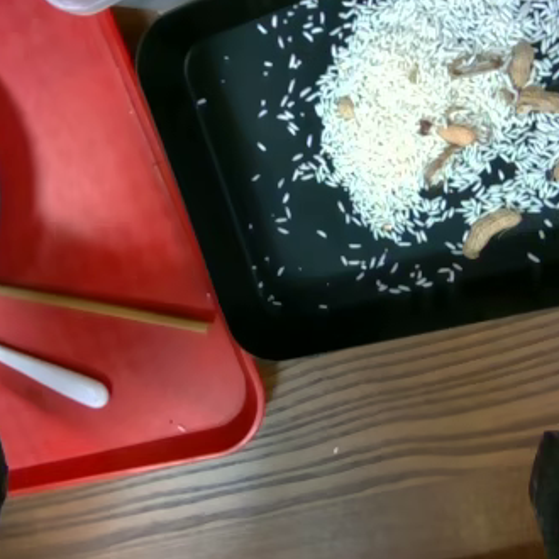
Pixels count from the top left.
Which direction in the picture, right or left, would the chopstick at pixel (87, 305) travel if it were pushed directly away from the gripper?
Answer:
left
Swinging the camera left or right: which one points it more at the chopstick at pixel (87, 305)?
Answer:
left
